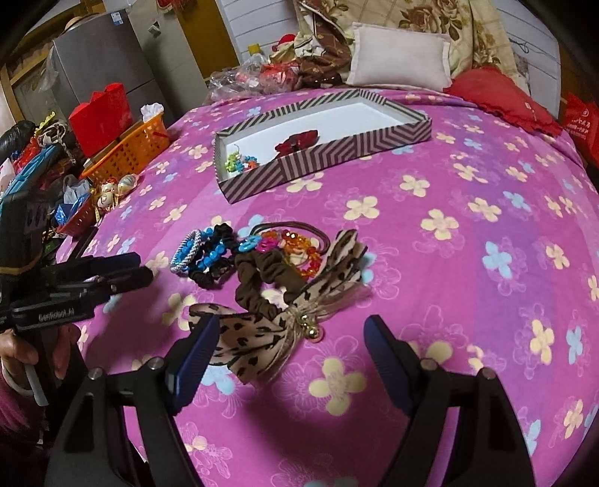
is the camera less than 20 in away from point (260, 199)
Yep
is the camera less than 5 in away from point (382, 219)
Nope
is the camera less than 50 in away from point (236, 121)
Yep
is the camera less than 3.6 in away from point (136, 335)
Nope
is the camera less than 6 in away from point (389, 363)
Yep
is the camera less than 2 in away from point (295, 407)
Nope
